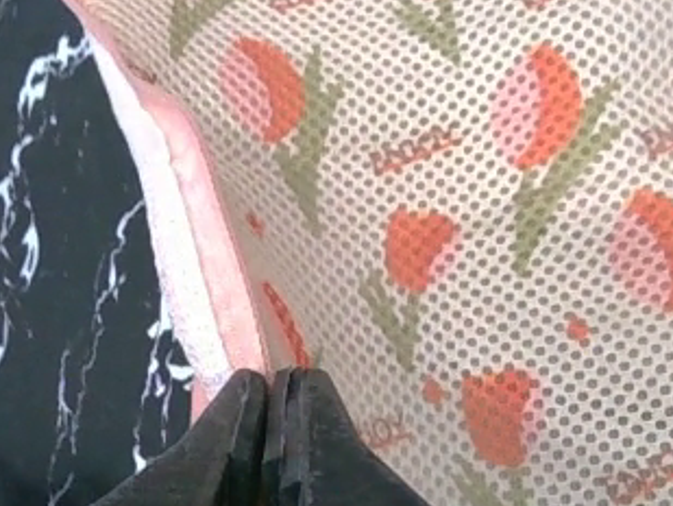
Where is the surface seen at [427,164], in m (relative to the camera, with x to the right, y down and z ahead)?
(0.022, -0.021, 0.232)

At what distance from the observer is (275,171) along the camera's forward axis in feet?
0.793

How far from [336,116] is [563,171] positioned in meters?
0.057

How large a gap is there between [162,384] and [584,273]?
0.193 meters

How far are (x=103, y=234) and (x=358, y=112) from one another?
0.590 ft

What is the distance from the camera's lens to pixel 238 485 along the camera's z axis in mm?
93

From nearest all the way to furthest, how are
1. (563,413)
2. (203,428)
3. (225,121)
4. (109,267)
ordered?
1. (203,428)
2. (563,413)
3. (225,121)
4. (109,267)

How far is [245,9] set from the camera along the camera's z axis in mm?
251

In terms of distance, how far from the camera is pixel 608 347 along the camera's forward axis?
0.711ft

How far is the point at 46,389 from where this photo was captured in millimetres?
399

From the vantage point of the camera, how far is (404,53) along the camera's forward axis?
0.781 ft

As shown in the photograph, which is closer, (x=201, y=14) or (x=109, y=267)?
(x=201, y=14)

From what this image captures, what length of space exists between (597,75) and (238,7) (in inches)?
3.71

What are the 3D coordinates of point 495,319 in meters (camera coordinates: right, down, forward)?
(0.037, 0.016, 0.222)

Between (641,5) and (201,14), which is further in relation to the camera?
(201,14)

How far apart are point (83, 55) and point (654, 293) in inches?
10.74

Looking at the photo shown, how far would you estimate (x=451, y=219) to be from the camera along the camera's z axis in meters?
0.228

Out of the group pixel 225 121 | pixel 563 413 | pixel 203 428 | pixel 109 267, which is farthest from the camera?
pixel 109 267

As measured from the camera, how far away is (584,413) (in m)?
0.215

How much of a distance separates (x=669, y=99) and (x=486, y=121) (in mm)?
44

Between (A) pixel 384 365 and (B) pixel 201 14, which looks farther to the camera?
(B) pixel 201 14

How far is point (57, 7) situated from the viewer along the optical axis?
41.4 cm

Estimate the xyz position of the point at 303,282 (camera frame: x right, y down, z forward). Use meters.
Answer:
(-0.008, 0.007, 0.234)
